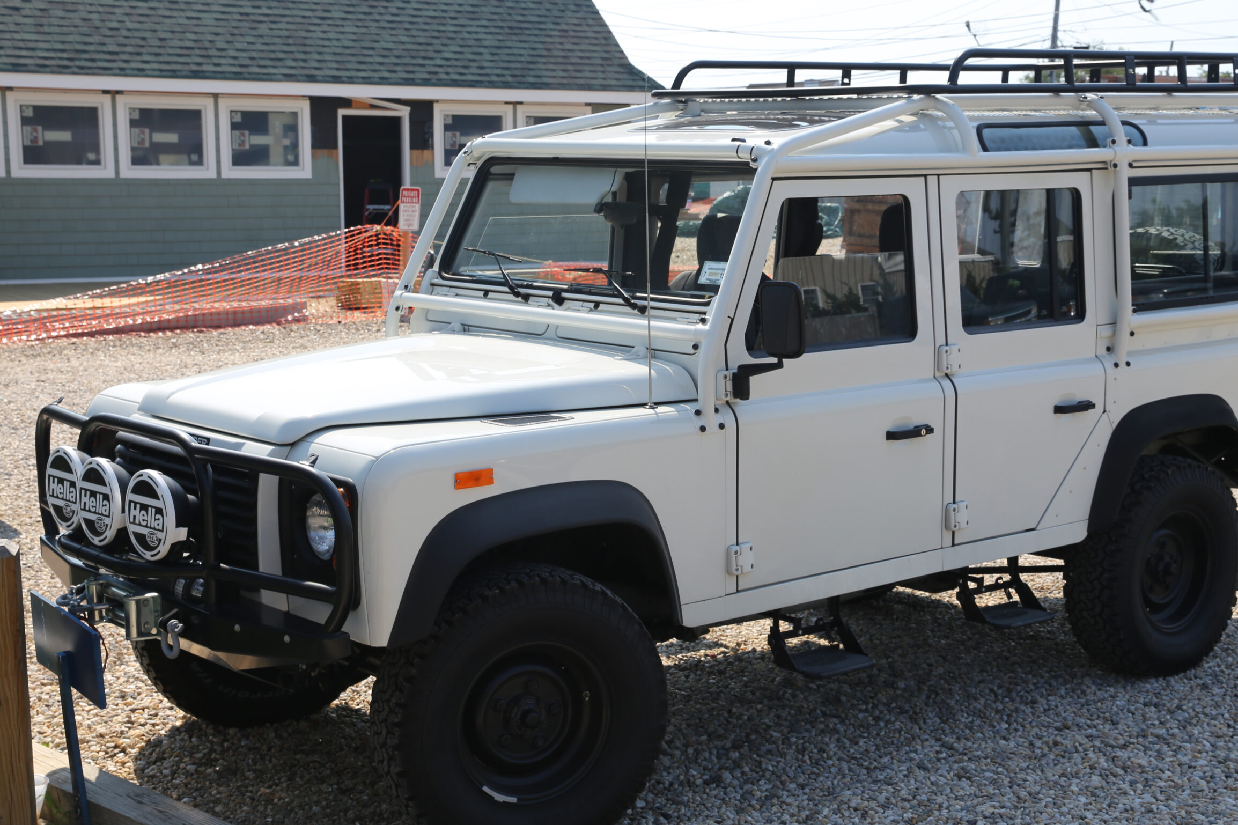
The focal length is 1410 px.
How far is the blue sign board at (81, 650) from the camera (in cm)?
376.0
